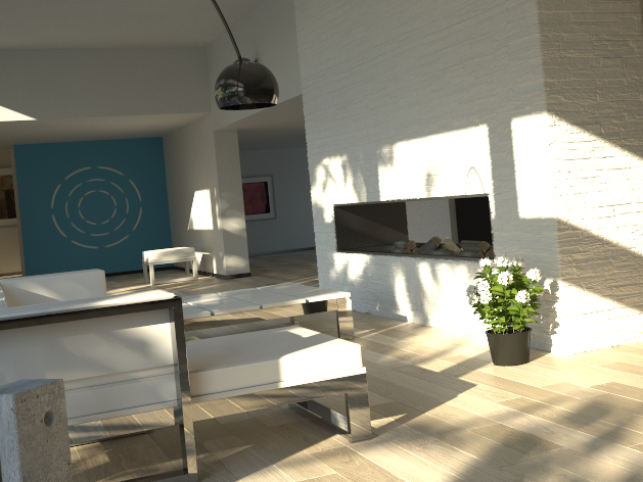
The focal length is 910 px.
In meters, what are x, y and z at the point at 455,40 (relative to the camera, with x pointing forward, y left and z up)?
(5.47, -0.82, 1.23)

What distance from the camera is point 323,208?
792 centimetres

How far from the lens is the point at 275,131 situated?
12.8 meters

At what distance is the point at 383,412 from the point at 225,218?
8.29 metres

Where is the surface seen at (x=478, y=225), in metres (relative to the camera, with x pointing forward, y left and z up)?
(10.26, -1.80, 0.18)

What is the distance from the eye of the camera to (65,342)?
3.11 meters

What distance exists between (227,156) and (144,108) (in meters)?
1.21

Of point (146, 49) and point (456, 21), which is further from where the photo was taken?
point (146, 49)

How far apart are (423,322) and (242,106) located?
267 centimetres

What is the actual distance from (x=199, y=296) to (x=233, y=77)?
3.09 metres

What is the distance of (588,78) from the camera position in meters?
4.75

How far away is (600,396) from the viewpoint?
3779mm

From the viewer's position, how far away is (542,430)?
3368mm

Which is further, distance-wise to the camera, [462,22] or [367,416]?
[462,22]

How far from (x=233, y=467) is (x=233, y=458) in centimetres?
12

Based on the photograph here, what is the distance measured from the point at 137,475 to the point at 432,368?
187 cm

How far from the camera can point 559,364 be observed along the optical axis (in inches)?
178

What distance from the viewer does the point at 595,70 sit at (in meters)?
4.77

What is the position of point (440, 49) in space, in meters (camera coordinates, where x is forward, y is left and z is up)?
(5.67, -0.75, 1.22)

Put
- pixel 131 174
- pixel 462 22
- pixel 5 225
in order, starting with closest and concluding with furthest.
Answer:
pixel 462 22
pixel 131 174
pixel 5 225

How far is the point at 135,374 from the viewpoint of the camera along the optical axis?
321cm

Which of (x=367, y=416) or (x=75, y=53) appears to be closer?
(x=367, y=416)

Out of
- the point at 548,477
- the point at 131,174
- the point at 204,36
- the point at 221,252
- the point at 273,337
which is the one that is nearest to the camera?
the point at 548,477
